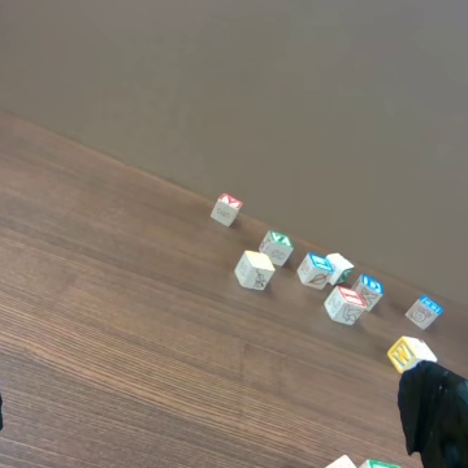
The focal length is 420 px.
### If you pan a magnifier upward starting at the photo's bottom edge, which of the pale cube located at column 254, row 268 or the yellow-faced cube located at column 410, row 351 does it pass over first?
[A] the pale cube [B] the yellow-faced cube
[B]

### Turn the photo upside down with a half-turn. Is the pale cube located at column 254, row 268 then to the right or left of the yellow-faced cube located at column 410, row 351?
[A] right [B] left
[A]

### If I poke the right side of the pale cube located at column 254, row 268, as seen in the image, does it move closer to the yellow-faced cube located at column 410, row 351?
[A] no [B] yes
[A]

